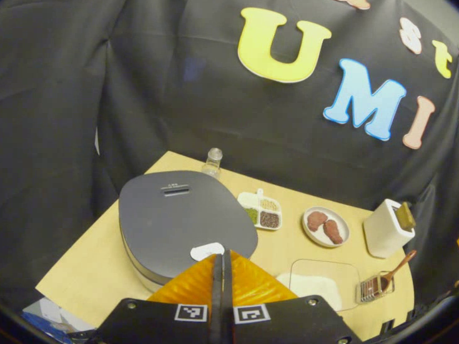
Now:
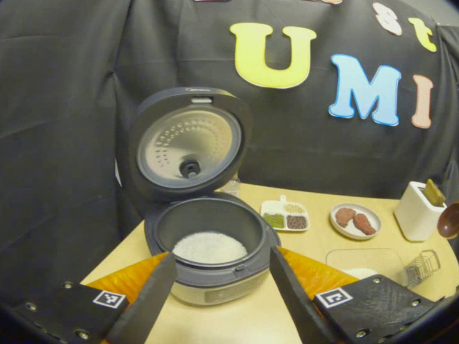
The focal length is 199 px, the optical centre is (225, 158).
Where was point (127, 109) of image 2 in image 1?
[116, 80]
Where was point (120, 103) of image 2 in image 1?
[110, 73]
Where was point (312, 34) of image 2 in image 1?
[327, 34]
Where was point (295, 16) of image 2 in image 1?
[314, 12]
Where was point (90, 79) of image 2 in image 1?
[83, 46]
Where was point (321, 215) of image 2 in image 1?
[294, 216]
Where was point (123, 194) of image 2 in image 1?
[99, 164]
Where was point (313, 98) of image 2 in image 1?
[311, 97]
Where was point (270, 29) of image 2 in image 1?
[283, 20]
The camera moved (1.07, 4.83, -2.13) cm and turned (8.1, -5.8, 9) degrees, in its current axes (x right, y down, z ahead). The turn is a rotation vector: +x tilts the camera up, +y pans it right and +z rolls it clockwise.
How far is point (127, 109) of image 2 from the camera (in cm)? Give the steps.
Same point in image 1: (116, 80)
Lens distortion: too large to triangulate
Estimated depth ~ 79.0 cm
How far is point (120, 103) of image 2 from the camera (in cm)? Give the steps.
Same point in image 1: (110, 73)
Lens distortion: too large to triangulate
Estimated depth ~ 78.1 cm
